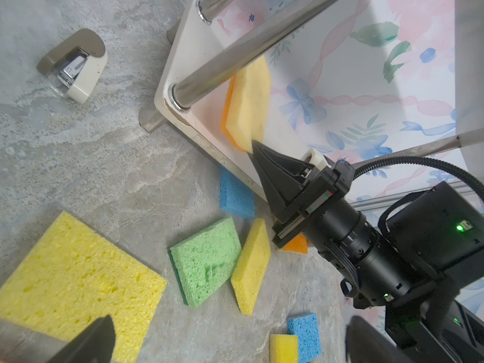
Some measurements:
Q: lateral offset of the yellow sponge near 77,280 from the end effector's fingertips. In centimeters, please.
Answer:
About 12.0 centimetres to the left, I think.
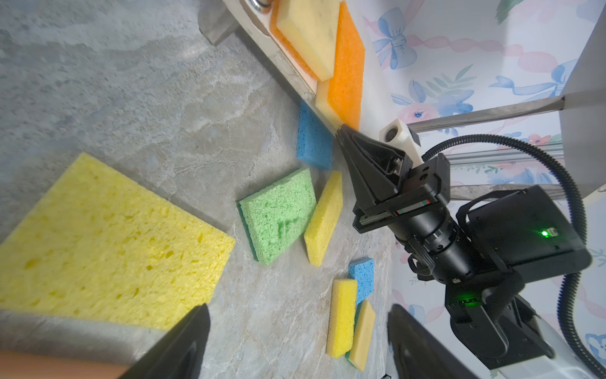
Q: lateral offset of the yellow sponge near 106,254 from the end effector's fingertips. In centimeters, please.
Answer:
About 11.3 centimetres to the left, I think.
